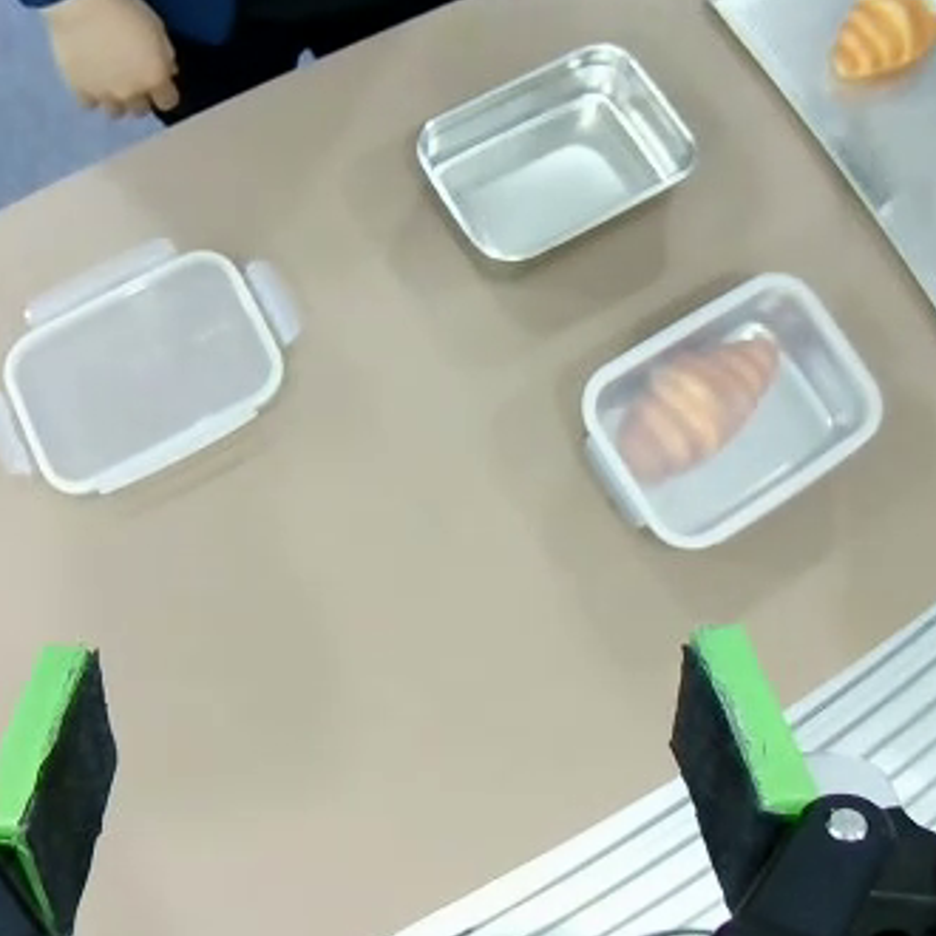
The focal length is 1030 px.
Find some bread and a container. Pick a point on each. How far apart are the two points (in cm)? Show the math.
Bread: pixel (699, 398), depth ~ 66.5 cm
Container: pixel (821, 407), depth ~ 69.5 cm
Difference in the image plane ~ 10.3 cm
Depth difference = 69.5 - 66.5 = 3.0 cm
Straight-line distance = sqrt(difference in the image plane**2 + depth difference**2) = sqrt(10.3**2 + 3.0**2) = 10.7 cm
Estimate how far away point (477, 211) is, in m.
0.754
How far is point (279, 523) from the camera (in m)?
0.686
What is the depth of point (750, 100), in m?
0.787
